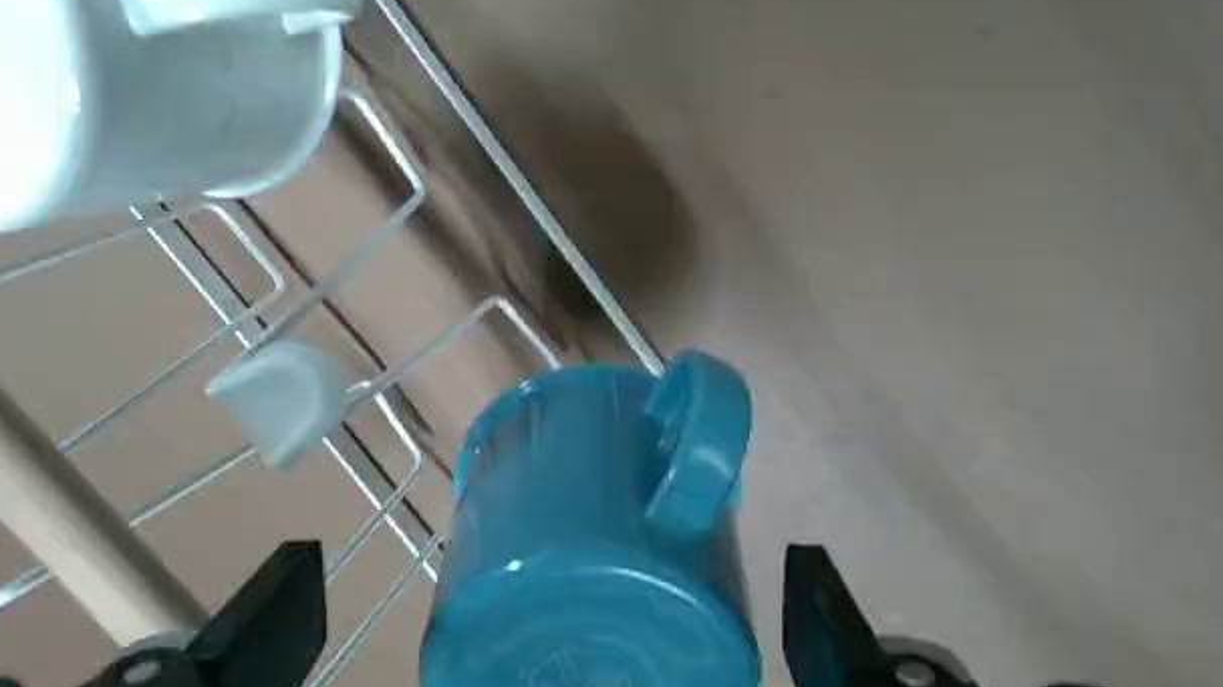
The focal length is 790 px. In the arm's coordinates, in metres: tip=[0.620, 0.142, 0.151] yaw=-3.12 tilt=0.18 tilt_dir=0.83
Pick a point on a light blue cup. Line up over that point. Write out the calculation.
Light blue cup: pixel (597, 597)
Going straight down, the gripper lands at: (558, 556)
Offset right in the picture ≈ 0.010 m
Offset up in the picture ≈ 0.003 m
Picture right, in the arm's axes = (cos(yaw), sin(yaw)) = (cos(-3.12), sin(-3.12)) = (-1.000, -0.022)
Picture up, in the arm's axes = (-sin(yaw), cos(yaw)) = (0.022, -1.000)
Move = offset right · picture right + offset up · picture up = 0.010 · (-1.000, -0.022) + 0.003 · (0.022, -1.000) = (-0.010, -0.003) m
New position = tip + move = (0.620, 0.142) + (-0.010, -0.003) = (0.610, 0.139) m
Length of the move = √((-0.010)² + (-0.003)²) = 0.010 m
Lined up already (within 0.02 m)? 0.010 < 0.02, so yes
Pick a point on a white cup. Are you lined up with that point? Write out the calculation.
White cup: pixel (133, 33)
Going straight down, the gripper lands at: (558, 556)
Offset right in the picture ≈ -0.066 m
Offset up in the picture ≈ 0.100 m
Picture right, in the arm's axes = (cos(yaw), sin(yaw)) = (cos(-3.12), sin(-3.12)) = (-1.000, -0.022)
Picture up, in the arm's axes = (-sin(yaw), cos(yaw)) = (0.022, -1.000)
Move = offset right · picture right + offset up · picture up = -0.066 · (-1.000, -0.022) + 0.100 · (0.022, -1.000) = (0.068, -0.099) m
New position = tip + move = (0.620, 0.142) + (0.068, -0.099) = (0.688, 0.043) m
Length of the move = √(0.068² + (-0.099)²) = 0.120 m
Lined up (within 0.02 m)? 0.120 ≥ 0.02, so no
